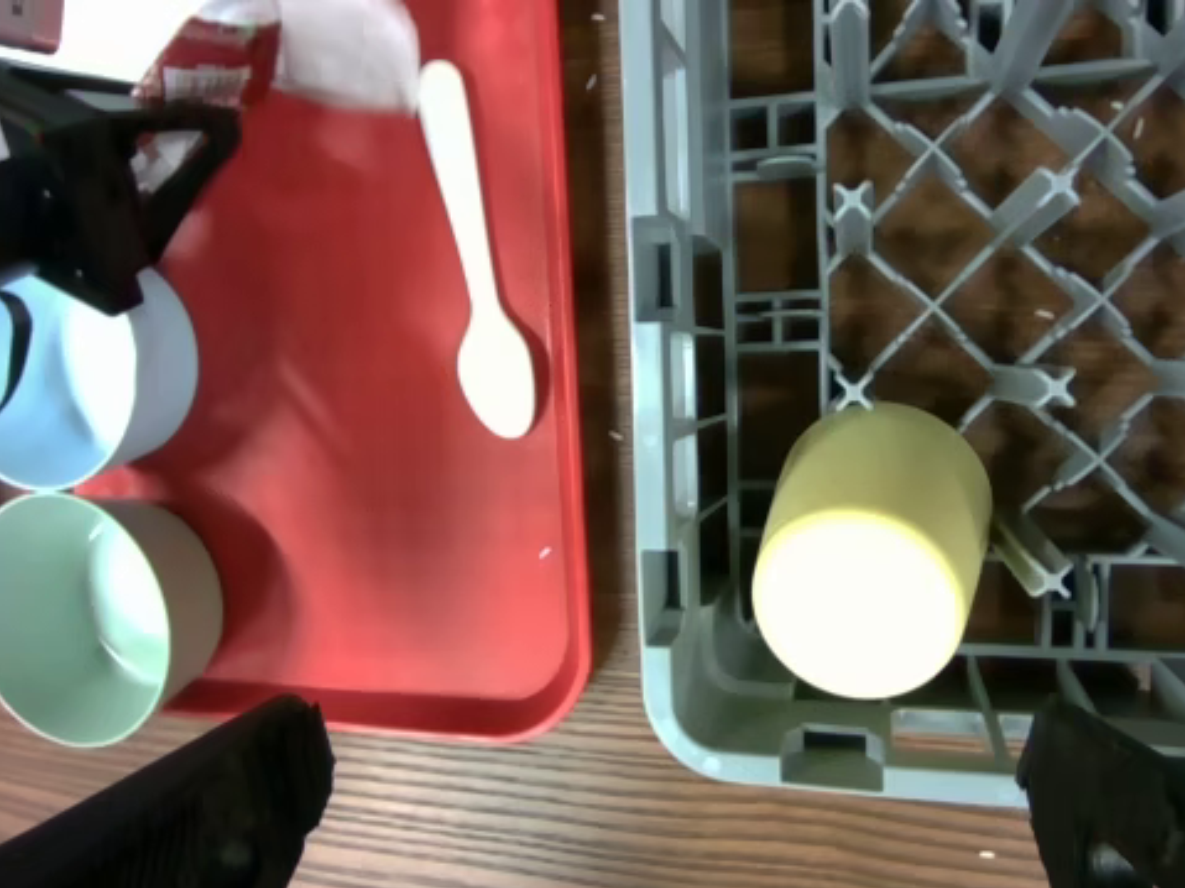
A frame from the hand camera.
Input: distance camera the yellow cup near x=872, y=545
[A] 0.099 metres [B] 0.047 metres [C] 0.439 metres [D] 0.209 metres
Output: [D] 0.209 metres
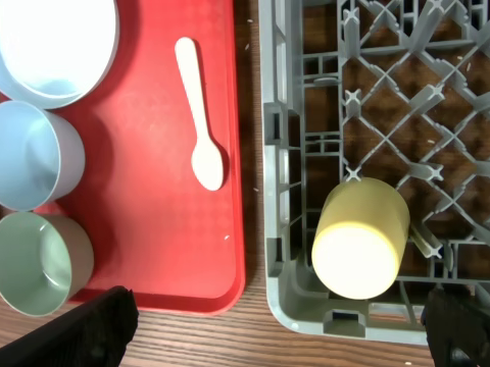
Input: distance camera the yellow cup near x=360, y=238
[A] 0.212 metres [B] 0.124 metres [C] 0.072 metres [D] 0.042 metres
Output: [A] 0.212 metres
